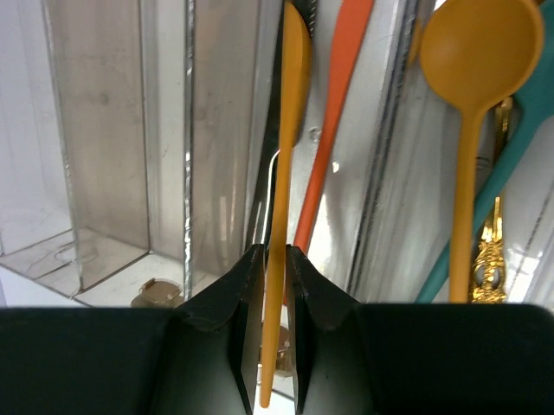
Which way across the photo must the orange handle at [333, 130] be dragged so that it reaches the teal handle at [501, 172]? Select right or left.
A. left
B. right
B
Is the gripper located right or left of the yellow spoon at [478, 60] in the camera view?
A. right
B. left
B
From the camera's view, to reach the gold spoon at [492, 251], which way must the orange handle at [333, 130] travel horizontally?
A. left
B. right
B
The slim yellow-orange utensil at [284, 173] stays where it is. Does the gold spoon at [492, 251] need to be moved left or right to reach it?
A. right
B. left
B
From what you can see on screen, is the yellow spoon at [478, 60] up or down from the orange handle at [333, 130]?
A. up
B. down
A
